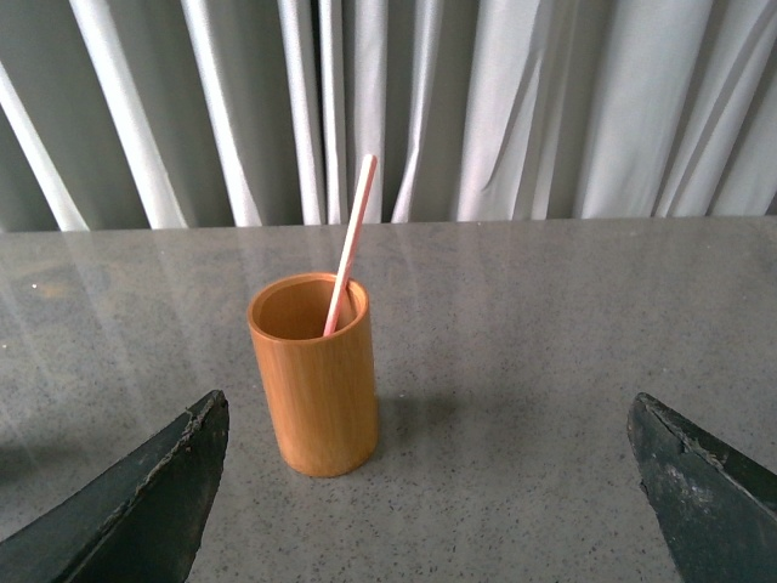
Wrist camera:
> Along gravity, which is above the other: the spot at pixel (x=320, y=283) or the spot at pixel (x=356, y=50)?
The spot at pixel (x=356, y=50)
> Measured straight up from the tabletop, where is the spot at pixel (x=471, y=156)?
9.8 cm
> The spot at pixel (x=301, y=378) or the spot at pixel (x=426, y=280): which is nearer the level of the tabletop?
The spot at pixel (x=426, y=280)
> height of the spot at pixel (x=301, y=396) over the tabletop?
8.5 cm
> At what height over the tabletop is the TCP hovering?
23.6 cm
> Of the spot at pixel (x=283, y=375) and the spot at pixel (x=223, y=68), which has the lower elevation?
The spot at pixel (x=283, y=375)
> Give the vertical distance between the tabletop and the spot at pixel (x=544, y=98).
17.4 cm
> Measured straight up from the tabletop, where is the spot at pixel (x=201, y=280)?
0.0 cm
